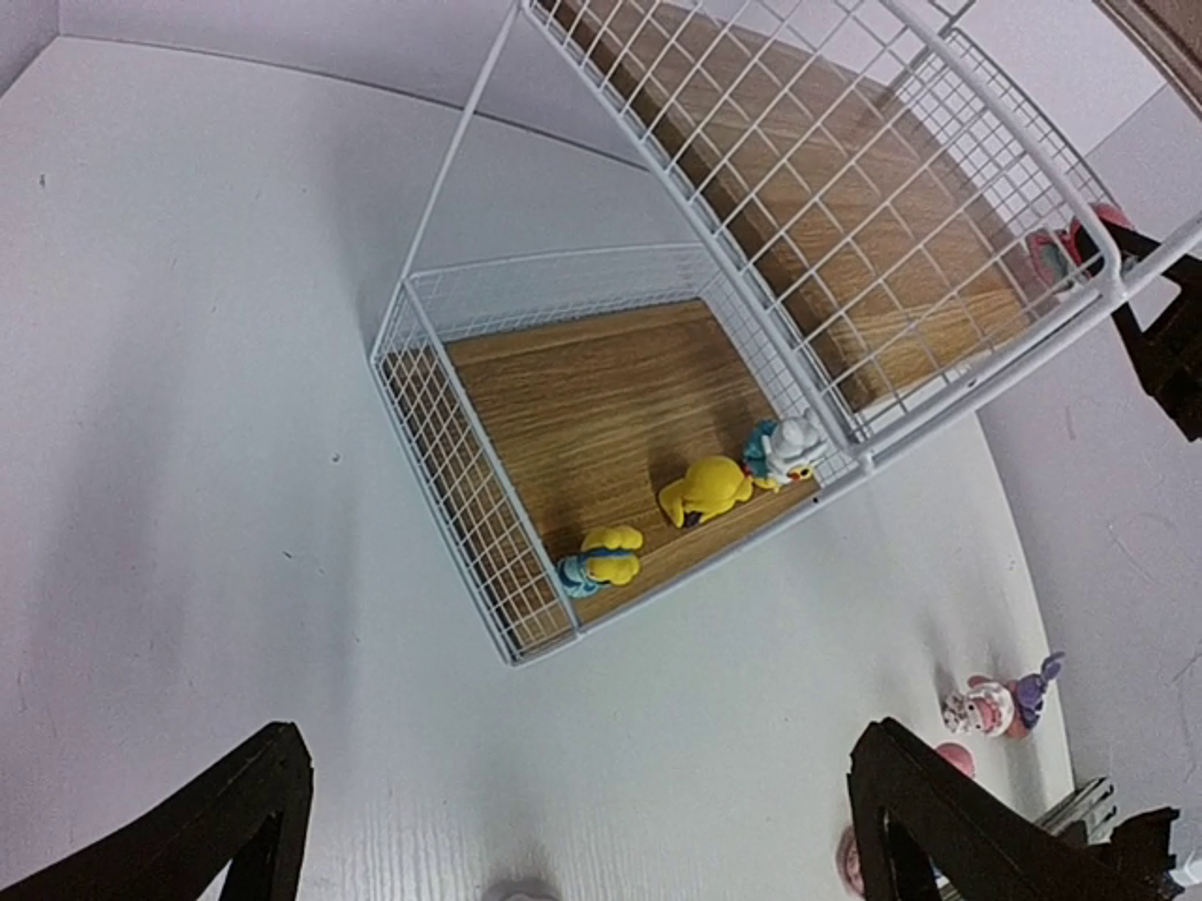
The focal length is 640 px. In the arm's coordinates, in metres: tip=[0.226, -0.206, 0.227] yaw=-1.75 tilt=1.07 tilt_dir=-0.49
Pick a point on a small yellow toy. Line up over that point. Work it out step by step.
Small yellow toy: at (716, 483)
Spot straight below the gripper: (347, 770)
Offset right in the picture ≈ 0.178 m
Offset up in the picture ≈ 0.169 m
Picture right, in the arm's axes = (cos(yaw), sin(yaw)) = (cos(-1.75), sin(-1.75)) = (-0.178, -0.984)
Picture up, in the arm's axes = (-sin(yaw), cos(yaw)) = (0.984, -0.178)
Move = offset right · picture right + offset up · picture up = 0.178 · (-0.178, -0.984) + 0.169 · (0.984, -0.178) = (0.135, -0.205) m
New position = tip + move = (0.226, -0.206) + (0.135, -0.205) = (0.361, -0.411) m
Length of the move = √(0.135² + (-0.205)²) = 0.245 m
Lined up before the move (within 0.02 m)? 0.245 ≥ 0.02, so no
